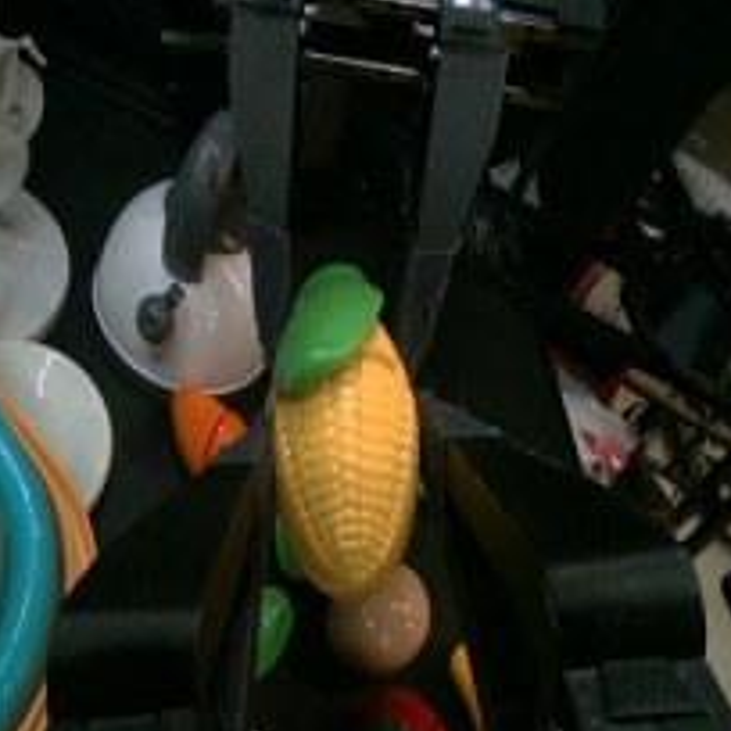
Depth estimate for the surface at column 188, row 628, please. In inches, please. 2.8
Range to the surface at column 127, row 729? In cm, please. 6.8
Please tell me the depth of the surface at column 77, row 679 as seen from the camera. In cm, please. 6.8
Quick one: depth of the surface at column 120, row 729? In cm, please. 6.8
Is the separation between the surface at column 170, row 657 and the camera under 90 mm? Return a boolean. True
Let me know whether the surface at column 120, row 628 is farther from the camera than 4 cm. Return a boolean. True
